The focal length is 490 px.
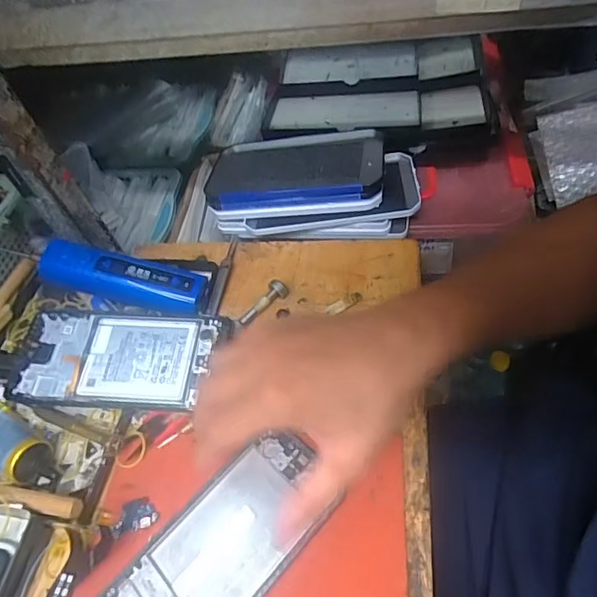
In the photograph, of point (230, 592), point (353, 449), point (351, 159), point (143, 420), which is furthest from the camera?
point (351, 159)

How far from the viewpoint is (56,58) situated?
0.337 metres

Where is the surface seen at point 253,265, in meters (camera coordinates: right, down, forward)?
(-0.040, -0.032, 0.460)

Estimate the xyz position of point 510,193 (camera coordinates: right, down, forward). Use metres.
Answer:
(0.220, -0.109, 0.484)

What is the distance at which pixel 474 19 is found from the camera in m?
0.277

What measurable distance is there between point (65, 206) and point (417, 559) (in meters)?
0.375

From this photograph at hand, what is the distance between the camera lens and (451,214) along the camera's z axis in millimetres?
484

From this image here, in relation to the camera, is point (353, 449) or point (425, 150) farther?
point (425, 150)

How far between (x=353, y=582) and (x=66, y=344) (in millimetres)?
269

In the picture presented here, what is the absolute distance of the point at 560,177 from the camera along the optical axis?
1.731ft

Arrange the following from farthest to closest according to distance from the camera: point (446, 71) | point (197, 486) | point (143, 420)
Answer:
point (446, 71) → point (143, 420) → point (197, 486)

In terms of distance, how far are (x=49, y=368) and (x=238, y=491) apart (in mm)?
176

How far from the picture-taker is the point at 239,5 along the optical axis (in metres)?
0.288

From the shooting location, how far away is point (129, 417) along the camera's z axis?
39.1cm

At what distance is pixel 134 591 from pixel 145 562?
15 millimetres

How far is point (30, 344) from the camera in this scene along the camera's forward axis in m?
0.406

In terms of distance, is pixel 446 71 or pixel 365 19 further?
pixel 446 71

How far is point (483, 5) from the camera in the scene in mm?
269

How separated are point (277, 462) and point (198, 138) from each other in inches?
20.23

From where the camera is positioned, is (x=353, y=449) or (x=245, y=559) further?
(x=245, y=559)

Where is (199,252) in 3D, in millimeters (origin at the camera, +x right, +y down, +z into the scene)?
(-95, -46, 481)

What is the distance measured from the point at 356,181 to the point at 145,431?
10.49 inches

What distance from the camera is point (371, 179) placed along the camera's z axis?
438 millimetres
